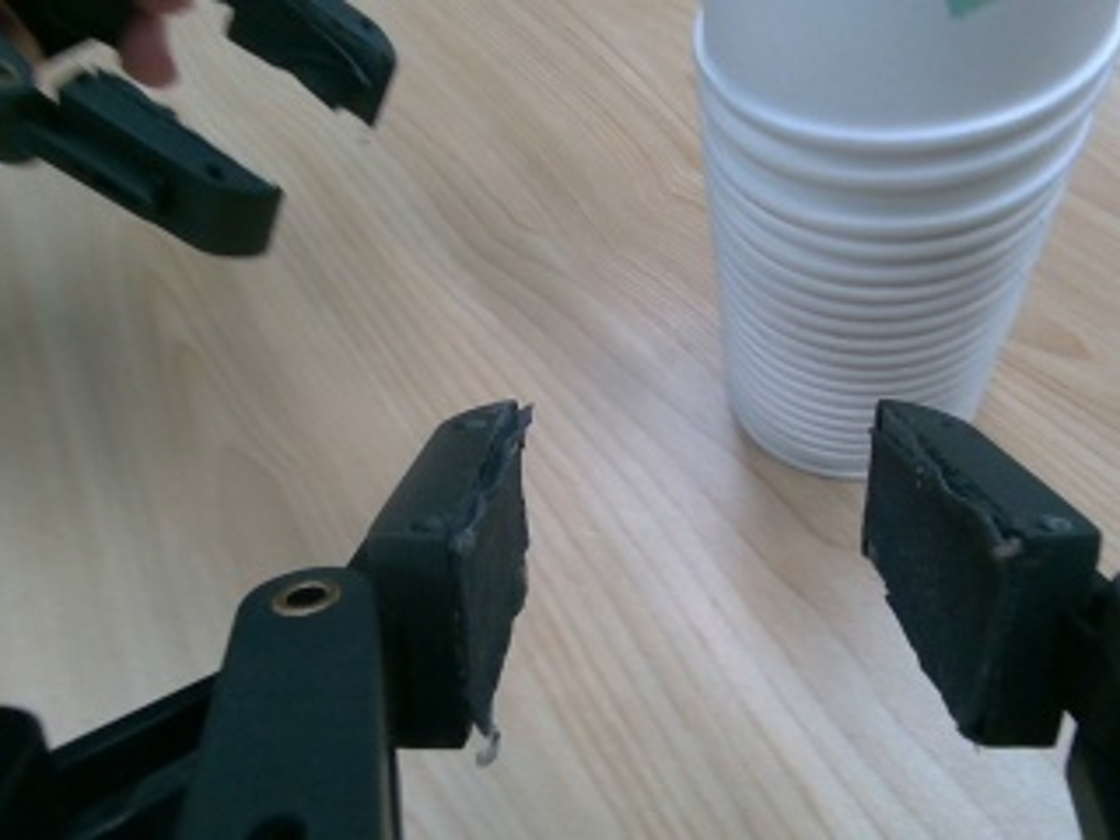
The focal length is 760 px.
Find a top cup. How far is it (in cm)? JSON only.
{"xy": [929, 75], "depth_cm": 11.0}
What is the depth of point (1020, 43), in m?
0.11
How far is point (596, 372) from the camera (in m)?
0.24
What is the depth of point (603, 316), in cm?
25.4
